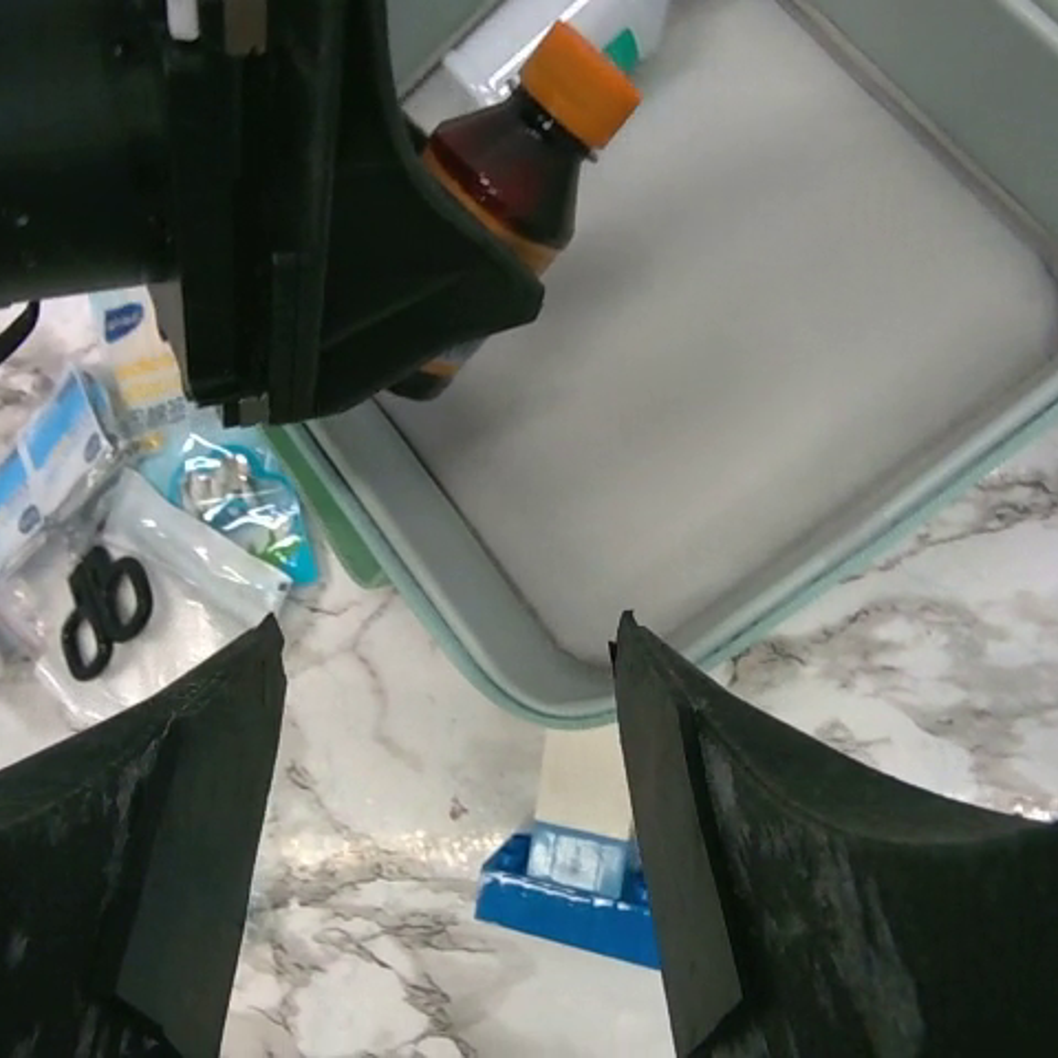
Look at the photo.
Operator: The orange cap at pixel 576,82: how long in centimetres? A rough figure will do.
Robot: 3 centimetres
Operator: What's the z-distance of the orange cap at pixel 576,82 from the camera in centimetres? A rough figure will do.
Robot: 20 centimetres
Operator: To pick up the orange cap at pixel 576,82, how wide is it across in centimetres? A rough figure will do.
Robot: 2 centimetres
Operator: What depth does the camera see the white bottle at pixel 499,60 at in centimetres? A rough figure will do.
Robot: 29 centimetres
